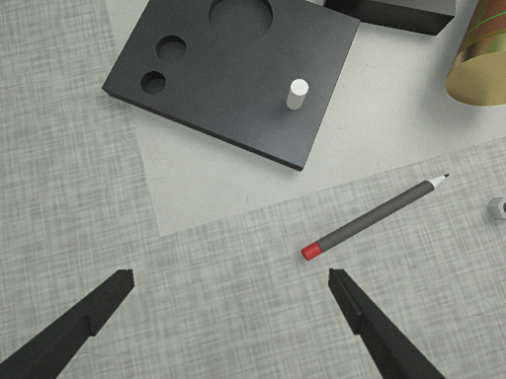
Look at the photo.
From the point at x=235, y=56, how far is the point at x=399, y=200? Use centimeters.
17 cm.
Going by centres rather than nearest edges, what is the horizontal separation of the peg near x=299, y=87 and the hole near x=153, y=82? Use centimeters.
11 cm.
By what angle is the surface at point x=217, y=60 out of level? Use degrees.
0°.
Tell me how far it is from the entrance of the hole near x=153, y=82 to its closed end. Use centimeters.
1 cm.
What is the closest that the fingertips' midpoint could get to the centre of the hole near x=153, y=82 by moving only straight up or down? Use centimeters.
15 cm.
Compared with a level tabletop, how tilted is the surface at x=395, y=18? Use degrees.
90°.
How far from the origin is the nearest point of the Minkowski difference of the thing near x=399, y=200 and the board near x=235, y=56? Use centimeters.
5 cm.
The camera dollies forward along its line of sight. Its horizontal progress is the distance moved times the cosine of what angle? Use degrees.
82°.
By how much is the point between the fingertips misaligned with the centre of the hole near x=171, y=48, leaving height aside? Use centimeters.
17 cm.
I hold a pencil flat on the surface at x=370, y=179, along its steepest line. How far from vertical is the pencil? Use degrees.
87°.
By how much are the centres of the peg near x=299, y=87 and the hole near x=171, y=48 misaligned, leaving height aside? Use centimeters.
11 cm.
